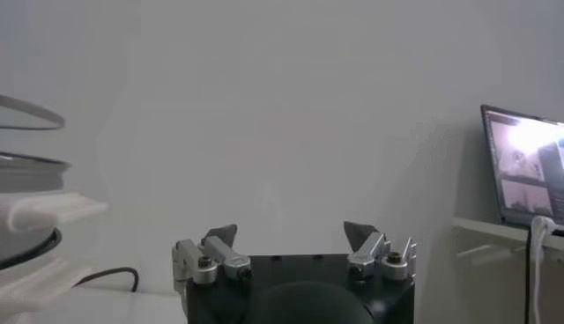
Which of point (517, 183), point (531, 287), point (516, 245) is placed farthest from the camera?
point (517, 183)

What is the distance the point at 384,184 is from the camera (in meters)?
0.667

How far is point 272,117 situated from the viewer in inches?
24.09

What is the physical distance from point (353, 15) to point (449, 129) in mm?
357

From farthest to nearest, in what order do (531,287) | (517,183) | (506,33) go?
(506,33) → (517,183) → (531,287)

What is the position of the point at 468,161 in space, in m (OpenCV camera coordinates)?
(0.458, -0.014, 0.716)

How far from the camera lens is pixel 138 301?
1.569ft

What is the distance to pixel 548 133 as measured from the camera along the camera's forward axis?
2.375ft

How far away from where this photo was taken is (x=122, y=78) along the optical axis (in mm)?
552

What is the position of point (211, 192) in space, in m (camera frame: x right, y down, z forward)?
(-0.145, 0.050, 0.580)

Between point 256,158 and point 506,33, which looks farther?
point 506,33

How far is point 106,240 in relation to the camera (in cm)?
53.5

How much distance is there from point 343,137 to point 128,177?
447mm

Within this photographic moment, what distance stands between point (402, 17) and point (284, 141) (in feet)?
1.338

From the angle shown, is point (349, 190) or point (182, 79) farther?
point (349, 190)

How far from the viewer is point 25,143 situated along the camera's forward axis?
51.9 cm

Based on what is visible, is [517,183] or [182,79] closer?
[182,79]

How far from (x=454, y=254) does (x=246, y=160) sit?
0.546m

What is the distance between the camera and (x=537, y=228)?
463 mm

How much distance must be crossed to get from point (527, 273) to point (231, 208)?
0.514m

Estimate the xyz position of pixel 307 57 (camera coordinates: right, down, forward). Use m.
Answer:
(0.052, -0.237, 0.627)

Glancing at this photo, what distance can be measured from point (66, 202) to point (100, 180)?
0.357 m

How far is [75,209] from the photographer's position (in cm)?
22.3
